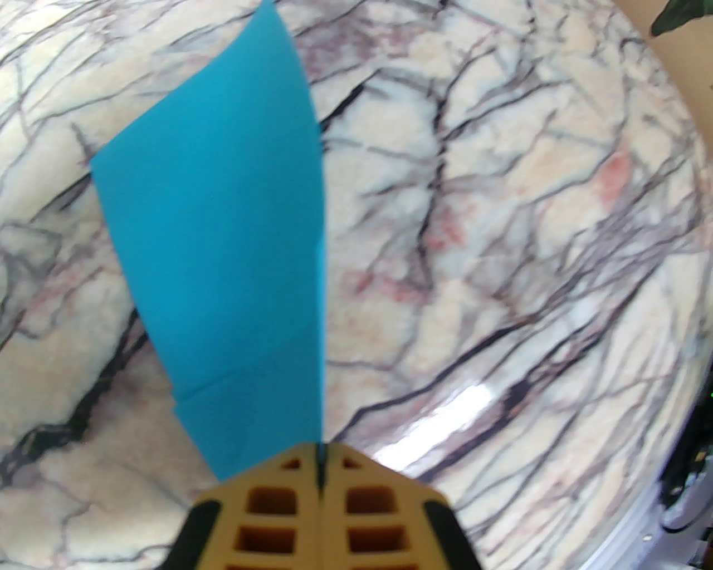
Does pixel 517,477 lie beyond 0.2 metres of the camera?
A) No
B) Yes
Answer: A) No
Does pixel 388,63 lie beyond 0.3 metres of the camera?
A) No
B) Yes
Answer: A) No
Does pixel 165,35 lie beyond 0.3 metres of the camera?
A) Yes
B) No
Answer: B) No
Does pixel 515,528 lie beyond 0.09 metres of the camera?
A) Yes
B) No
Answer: A) Yes
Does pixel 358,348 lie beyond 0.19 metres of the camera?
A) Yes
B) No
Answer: B) No
